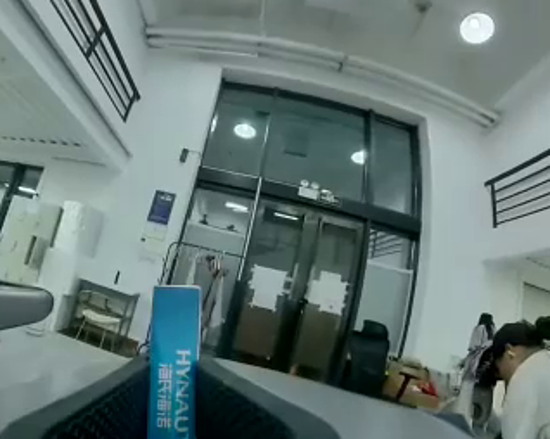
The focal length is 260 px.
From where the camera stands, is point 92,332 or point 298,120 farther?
point 298,120

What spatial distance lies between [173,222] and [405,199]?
354.8 centimetres

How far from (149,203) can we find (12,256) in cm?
200.8

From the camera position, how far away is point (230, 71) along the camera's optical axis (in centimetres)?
400.7

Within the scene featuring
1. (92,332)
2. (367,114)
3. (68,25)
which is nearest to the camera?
(68,25)

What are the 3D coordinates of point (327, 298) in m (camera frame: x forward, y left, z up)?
(3.636, -0.744, -1.046)

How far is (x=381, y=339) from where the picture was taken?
2.559 metres

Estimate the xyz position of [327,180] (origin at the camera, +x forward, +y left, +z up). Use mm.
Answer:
(4091, -791, 573)

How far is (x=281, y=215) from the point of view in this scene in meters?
3.779

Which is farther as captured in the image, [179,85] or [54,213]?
[179,85]

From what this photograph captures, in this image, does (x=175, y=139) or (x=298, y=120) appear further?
(x=298, y=120)

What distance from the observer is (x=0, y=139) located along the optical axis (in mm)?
2832

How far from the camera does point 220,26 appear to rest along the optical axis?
4054 millimetres

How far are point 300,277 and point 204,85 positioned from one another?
3156 mm

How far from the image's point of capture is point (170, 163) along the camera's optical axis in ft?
10.951

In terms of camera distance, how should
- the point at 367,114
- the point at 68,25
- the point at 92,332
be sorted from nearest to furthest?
the point at 68,25 → the point at 92,332 → the point at 367,114

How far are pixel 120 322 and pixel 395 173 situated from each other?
14.739 feet

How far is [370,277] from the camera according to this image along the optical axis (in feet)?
12.604

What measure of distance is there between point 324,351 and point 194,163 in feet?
10.154

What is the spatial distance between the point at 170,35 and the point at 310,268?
4131 millimetres

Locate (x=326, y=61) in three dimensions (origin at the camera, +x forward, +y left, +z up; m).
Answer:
(3.924, -0.902, 2.390)

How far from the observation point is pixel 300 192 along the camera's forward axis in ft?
12.482

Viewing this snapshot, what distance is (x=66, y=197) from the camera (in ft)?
9.574
